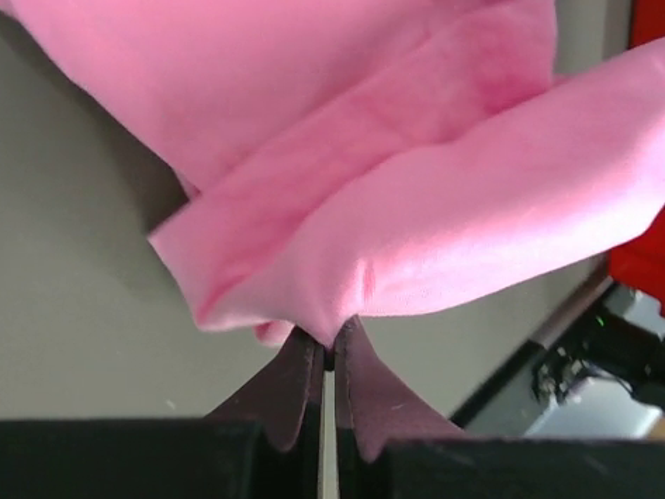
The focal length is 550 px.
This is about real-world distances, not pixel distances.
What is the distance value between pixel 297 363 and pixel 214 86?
0.148m

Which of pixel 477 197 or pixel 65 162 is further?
pixel 65 162

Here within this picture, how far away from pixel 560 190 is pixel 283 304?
91mm

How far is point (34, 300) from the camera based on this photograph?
0.210 metres

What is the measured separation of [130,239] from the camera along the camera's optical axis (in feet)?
0.742

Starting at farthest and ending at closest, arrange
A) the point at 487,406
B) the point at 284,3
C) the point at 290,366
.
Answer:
the point at 487,406, the point at 284,3, the point at 290,366

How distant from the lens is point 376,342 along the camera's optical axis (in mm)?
370

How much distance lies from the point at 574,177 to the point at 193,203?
146mm

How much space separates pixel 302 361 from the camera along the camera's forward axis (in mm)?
104

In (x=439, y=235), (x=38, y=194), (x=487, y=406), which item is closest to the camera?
(x=439, y=235)

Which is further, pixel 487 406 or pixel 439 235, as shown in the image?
pixel 487 406

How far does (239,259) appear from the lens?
0.228m

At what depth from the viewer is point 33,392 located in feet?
0.734

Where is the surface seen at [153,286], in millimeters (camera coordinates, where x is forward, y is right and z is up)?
(242, -79, -16)

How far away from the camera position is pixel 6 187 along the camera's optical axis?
0.189m

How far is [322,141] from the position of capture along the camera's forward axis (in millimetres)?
248

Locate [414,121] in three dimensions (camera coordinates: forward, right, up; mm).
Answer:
(257, 38, 60)

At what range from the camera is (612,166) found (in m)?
0.174

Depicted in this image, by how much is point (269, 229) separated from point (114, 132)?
0.071 metres

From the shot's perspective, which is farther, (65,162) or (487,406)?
(487,406)

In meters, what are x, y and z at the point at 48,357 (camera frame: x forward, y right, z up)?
(0.222, -0.117, -0.044)

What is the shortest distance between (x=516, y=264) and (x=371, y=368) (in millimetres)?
84

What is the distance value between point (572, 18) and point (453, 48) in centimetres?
16.2
